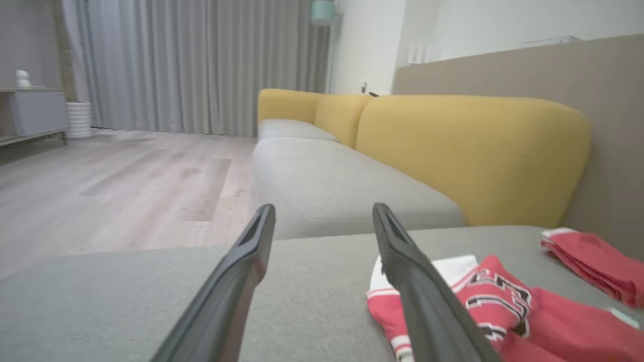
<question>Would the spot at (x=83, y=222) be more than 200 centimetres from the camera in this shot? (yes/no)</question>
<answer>No.</answer>
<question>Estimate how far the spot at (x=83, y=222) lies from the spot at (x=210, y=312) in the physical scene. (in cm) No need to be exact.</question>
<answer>Taking depth into account, the spot at (x=210, y=312) and the spot at (x=83, y=222) are 140 centimetres apart.</answer>
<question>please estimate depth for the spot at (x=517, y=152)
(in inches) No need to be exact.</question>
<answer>From where the picture was taken, the spot at (x=517, y=152) is about 26 inches away.</answer>
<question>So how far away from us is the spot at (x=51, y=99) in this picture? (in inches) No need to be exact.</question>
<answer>In camera coordinates, the spot at (x=51, y=99) has a depth of 72 inches.</answer>
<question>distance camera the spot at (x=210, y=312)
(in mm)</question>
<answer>In this image, the depth of the spot at (x=210, y=312) is roughly 61 millimetres.</answer>
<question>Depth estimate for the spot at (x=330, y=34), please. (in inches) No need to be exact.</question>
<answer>The range from the camera to the spot at (x=330, y=34) is 129 inches.</answer>
